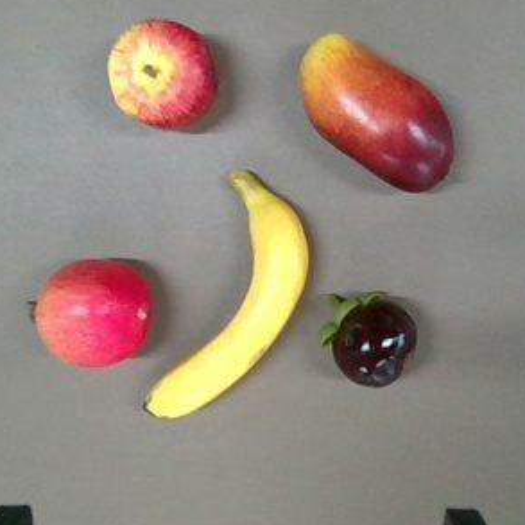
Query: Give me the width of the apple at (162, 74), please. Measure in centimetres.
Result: 6.7
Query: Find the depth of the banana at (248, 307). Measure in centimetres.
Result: 48.5
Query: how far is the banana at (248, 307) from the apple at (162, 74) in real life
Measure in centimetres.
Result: 16.4
